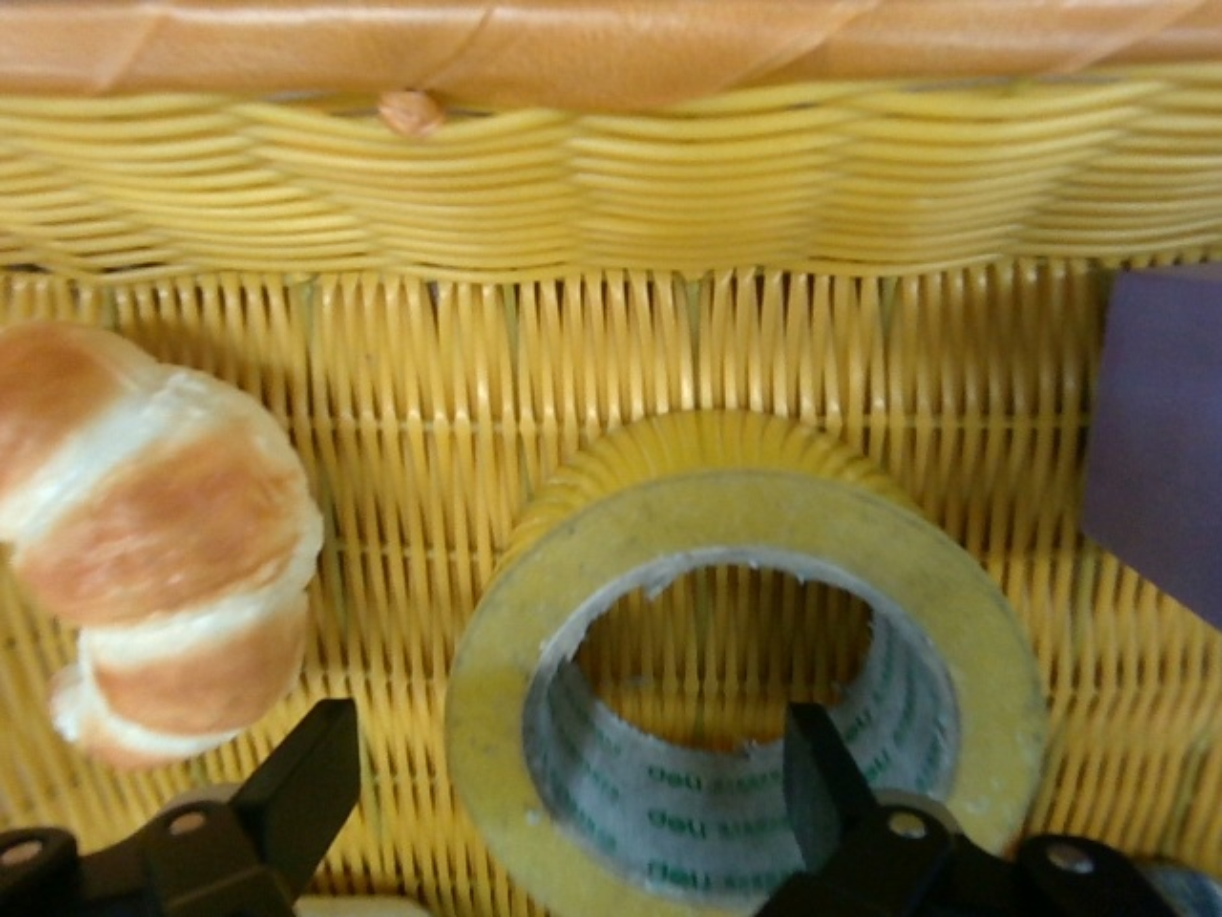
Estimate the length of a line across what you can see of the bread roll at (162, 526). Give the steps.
Actual span ≈ 8.6 cm
Edges: (162, 363), (162, 763)
Span in pixels = 763 − 363 = 400 px
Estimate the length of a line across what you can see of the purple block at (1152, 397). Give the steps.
Actual span ≈ 6.2 cm
Edges: (1152, 272), (1152, 581)
Span in pixels = 581 − 272 = 309 px
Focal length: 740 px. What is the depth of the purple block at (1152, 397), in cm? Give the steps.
Distance from the camera = focal length × actual span ÷ span in pixels = 740 × 6.2 ÷ 309 = 14.8 cm
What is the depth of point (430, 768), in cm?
20.3
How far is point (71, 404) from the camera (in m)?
0.14
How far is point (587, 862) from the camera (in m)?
0.15
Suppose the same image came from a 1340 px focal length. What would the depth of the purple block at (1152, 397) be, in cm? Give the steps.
Distance from the camera = focal length × actual span ÷ span in pixels = 1340 × 6.2 ÷ 309 = 26.9 cm
